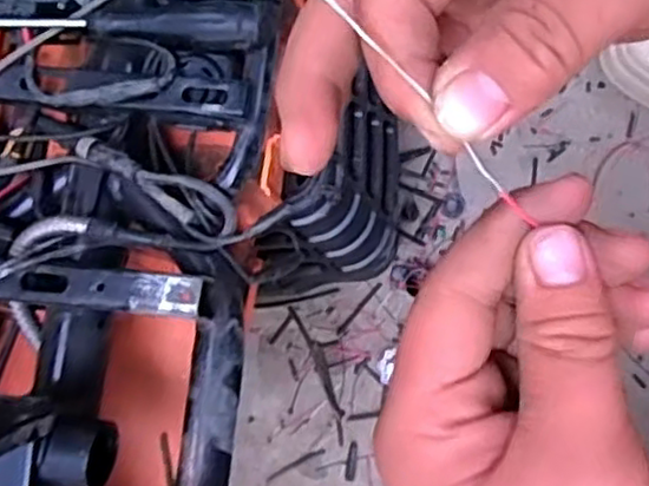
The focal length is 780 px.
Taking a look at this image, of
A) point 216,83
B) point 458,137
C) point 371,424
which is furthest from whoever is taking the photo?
point 371,424

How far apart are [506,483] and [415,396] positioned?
1.16 inches

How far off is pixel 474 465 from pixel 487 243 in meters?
0.053

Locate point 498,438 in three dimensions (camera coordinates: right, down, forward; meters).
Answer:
(0.043, 0.047, 0.190)

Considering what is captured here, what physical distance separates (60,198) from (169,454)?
0.602 ft

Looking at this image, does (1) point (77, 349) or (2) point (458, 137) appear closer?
(2) point (458, 137)

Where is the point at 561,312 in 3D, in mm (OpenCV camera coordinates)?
(58, 17, 188)

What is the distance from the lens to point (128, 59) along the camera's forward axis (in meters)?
0.512

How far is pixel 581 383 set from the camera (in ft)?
0.600

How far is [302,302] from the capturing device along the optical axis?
756 millimetres

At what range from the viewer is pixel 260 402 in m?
0.761

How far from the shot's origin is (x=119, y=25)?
486mm

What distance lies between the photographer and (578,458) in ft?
0.581

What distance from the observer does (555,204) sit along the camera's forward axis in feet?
0.628

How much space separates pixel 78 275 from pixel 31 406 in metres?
0.076

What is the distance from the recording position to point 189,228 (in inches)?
19.35

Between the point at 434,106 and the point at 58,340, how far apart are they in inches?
15.43

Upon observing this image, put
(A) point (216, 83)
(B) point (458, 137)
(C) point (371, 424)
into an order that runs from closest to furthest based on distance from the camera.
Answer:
(B) point (458, 137) → (A) point (216, 83) → (C) point (371, 424)

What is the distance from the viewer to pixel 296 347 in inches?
29.81

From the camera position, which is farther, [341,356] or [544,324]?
[341,356]

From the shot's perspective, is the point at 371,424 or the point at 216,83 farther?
the point at 371,424

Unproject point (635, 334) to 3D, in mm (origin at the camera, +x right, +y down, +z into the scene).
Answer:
(85, 25, 207)
